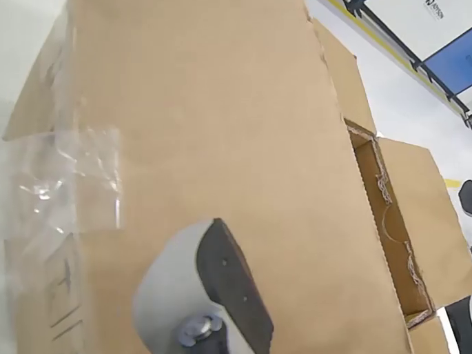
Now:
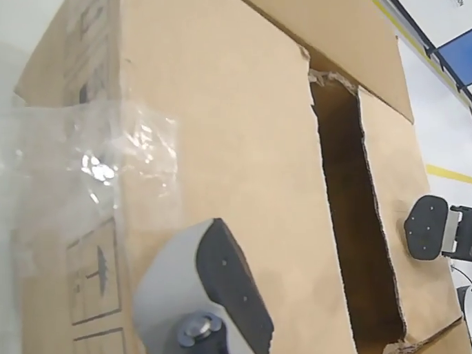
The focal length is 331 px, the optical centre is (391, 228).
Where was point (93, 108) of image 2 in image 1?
[58, 145]
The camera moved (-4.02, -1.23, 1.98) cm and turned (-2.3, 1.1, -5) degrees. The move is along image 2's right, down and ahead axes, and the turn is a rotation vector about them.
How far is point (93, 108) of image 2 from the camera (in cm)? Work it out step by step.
In image 1: (58, 145)
Lens distortion: too large to triangulate
Depth ≈ 12.3 cm
